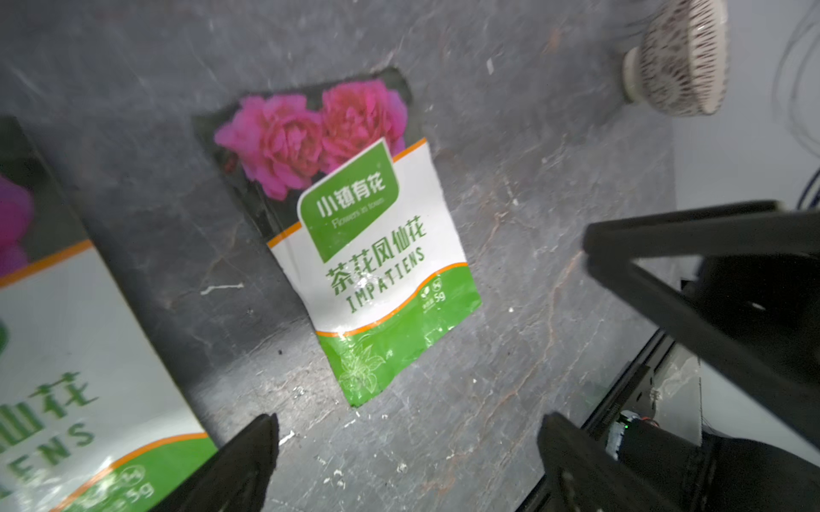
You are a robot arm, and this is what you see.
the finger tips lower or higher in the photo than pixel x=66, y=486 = higher
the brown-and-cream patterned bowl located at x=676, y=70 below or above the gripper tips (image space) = above
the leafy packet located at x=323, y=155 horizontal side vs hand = left
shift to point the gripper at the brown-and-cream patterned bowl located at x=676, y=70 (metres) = 0.23 right / 0.11 up
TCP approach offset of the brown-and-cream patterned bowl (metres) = 0.23
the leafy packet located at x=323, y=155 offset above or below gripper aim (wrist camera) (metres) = 0.07 up
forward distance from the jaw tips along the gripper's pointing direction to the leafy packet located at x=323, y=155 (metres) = 0.08
